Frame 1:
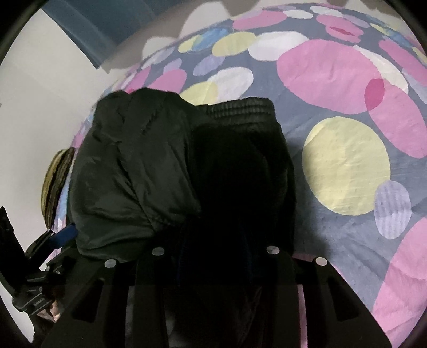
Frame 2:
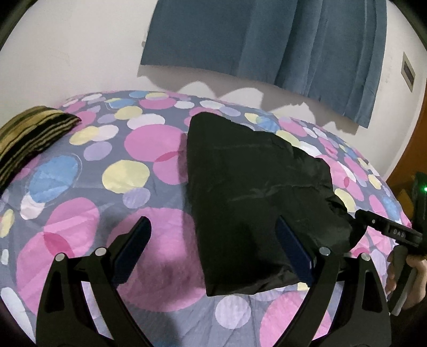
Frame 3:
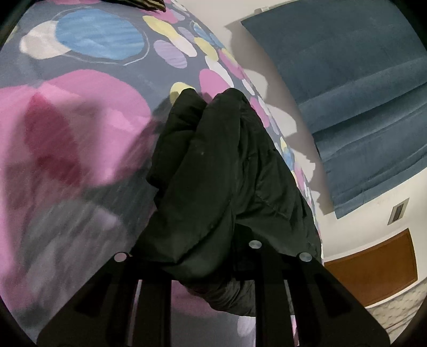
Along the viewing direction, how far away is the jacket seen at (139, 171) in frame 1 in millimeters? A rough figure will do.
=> 111 mm
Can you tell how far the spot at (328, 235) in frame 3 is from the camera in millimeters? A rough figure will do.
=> 1441 mm
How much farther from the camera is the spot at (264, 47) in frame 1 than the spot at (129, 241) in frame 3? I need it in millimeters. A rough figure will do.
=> 117 mm
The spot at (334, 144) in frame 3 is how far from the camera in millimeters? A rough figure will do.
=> 700 mm
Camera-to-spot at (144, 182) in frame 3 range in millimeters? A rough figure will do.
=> 120 mm
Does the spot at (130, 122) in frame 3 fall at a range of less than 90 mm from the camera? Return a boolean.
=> false
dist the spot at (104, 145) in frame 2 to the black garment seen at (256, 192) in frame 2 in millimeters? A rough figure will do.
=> 374 mm
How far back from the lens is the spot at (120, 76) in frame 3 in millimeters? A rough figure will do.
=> 129 mm
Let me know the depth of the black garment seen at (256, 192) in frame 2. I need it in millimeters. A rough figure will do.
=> 188 mm
